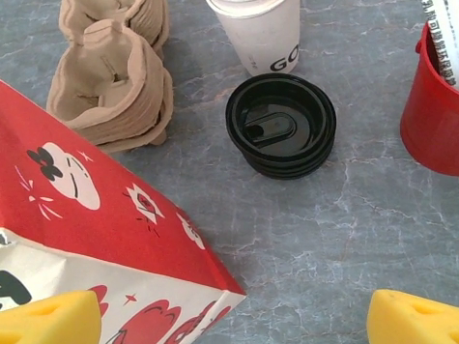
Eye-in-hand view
To line the gripper up with the bag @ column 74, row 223, it needs to move 0.07 m to the left.
The side offset from the fingertips to the red bucket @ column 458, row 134 works out to 0.16 m to the right.
